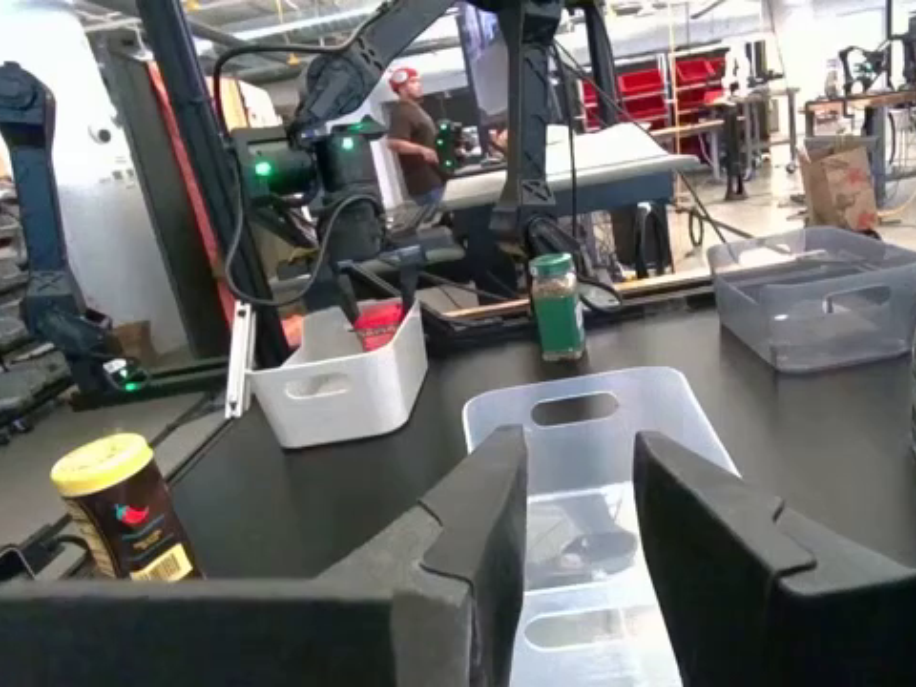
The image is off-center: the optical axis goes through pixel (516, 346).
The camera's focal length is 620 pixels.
Write the position of the yellow-lidded spice jar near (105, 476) relative to the camera as x, y, z, in metres, using the axes x forward, y left, z up. (0.343, 0.232, -0.072)
